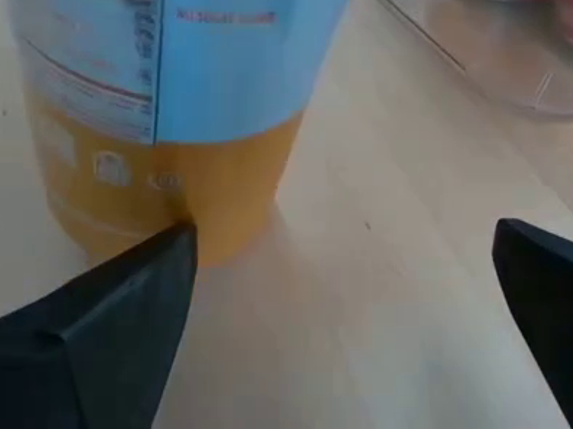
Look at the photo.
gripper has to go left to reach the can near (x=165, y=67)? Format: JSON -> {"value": true}
